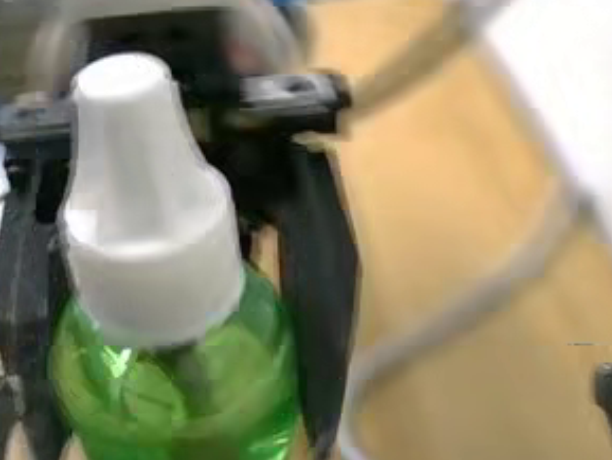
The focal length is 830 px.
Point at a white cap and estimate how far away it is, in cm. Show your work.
Location: (147, 215)
Opposite edges: (120, 57), (168, 345)
Apparent span = √((168 − 120)² + (345 − 57)²) = 292 px
Actual span ≈ 4.2 cm
Distance from the camera = focal length × actual span / apparent span = 830 × 4.2 / 292 = 11.9 cm
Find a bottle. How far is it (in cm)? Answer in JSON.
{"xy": [176, 344], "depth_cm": 12.5}
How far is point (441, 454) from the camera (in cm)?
32.5
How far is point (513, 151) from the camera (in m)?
0.440
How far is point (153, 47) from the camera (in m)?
0.178
